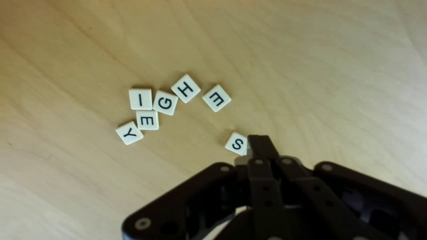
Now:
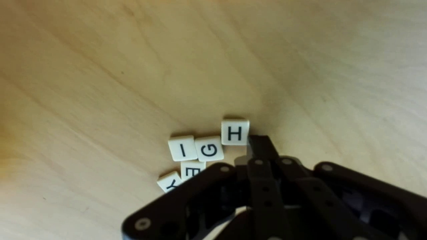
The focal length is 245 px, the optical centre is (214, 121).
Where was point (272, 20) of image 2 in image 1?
out of view
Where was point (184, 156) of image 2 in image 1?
[141, 105]
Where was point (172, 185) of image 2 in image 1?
[129, 133]
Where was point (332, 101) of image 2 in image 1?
[258, 65]
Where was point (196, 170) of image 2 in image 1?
[149, 118]
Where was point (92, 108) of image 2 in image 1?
[62, 58]
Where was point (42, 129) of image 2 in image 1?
[15, 75]
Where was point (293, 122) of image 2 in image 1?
[229, 82]
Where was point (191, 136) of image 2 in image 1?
[149, 89]
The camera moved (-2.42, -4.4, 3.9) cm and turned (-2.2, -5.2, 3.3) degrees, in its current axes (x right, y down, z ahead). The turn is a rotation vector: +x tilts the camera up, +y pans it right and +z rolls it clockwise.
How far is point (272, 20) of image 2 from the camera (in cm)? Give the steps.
In image 1: out of view, so can't triangulate
Depth by eye ≈ 13.8 cm
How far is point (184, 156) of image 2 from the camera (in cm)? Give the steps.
In image 1: (141, 105)
Lens distortion: small
Without the rotation = (141, 105) rotated by (2.2, 5.2, -3.3) degrees = (163, 100)
Shift in y = 100 - 156 = -56 px
Pixels from centre = 100 - 121 = -21 px
Depth = (focal length × move down - pixels from centre × move ahead) / shift = (245 × (-4.4) - (-21) × 3.9) / (-56) = (-1078 - (-81.9)) / (-56) = -996.1 / (-56) = 17.8 cm
